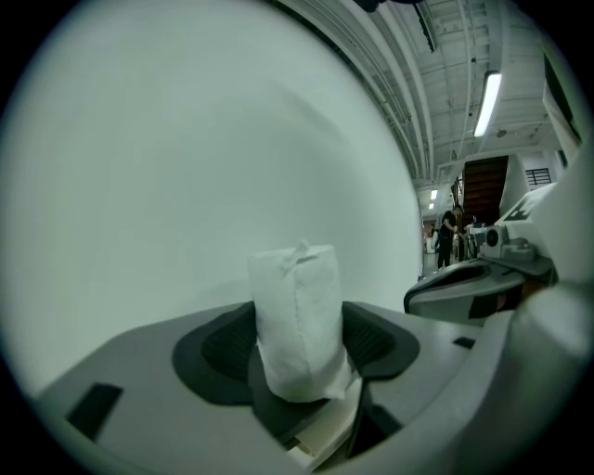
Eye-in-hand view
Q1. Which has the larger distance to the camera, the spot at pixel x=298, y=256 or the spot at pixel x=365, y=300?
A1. spot at pixel x=365, y=300

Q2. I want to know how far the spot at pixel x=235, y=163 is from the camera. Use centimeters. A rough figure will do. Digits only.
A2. 12

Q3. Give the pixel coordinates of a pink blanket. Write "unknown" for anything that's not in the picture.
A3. unknown

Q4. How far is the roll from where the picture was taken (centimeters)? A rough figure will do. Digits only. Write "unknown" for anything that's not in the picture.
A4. 6

